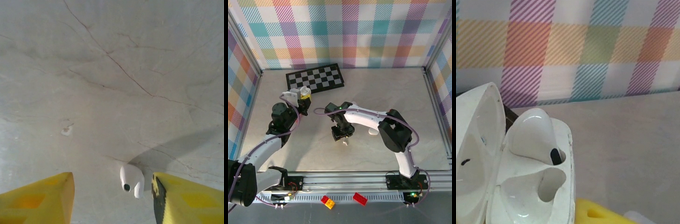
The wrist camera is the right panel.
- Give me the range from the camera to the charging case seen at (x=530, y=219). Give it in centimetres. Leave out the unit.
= 6.5
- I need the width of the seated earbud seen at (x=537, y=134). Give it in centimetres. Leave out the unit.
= 1.4
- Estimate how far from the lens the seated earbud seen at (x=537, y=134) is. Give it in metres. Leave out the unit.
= 0.078
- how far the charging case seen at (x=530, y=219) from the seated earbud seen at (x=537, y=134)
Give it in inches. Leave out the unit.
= 0.9
